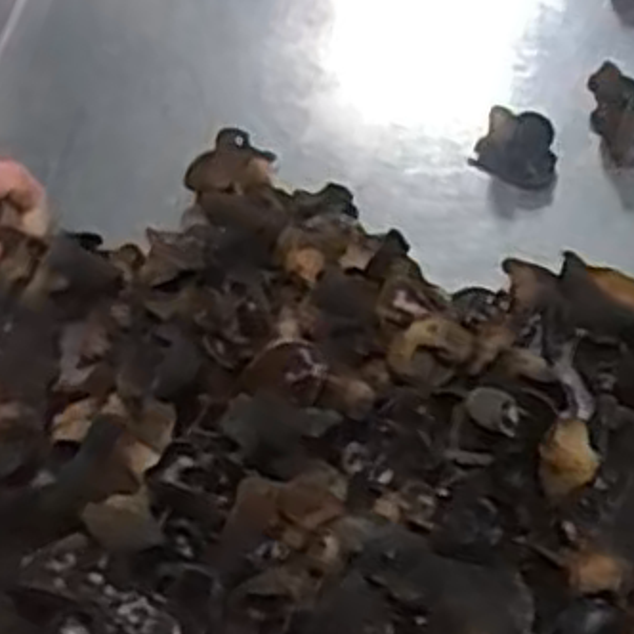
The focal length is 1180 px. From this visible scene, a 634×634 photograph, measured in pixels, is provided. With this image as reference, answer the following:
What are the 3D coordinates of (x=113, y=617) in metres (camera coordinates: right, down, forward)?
(-0.068, 0.101, 0.396)

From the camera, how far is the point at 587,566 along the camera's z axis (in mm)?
421

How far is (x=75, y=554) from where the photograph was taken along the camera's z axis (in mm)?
440

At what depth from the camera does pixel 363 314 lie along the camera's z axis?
20.88 inches

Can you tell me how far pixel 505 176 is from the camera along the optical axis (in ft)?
2.120

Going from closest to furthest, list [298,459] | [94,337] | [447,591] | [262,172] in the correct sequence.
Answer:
[447,591], [298,459], [94,337], [262,172]

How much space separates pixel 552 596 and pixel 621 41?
0.429m

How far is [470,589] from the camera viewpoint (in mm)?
420

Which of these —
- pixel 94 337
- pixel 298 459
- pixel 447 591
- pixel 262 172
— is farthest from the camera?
pixel 262 172

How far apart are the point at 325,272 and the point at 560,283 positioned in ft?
0.364

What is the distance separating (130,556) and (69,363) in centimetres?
17.1

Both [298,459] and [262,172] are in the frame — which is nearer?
[298,459]

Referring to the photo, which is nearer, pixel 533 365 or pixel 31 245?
pixel 533 365

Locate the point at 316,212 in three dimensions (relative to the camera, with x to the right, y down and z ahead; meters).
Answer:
(-0.001, -0.054, 0.607)

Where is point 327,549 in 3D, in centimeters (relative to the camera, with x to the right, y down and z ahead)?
(0.4, 8.6, 43.9)

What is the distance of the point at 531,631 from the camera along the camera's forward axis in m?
0.417

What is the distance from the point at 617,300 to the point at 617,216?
8.7 centimetres

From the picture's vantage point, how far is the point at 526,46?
738mm

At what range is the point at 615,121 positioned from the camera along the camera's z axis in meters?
0.667

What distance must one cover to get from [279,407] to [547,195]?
0.221 metres

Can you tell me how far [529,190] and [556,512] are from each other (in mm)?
248

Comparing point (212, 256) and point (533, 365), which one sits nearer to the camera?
point (533, 365)

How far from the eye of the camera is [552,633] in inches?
16.47
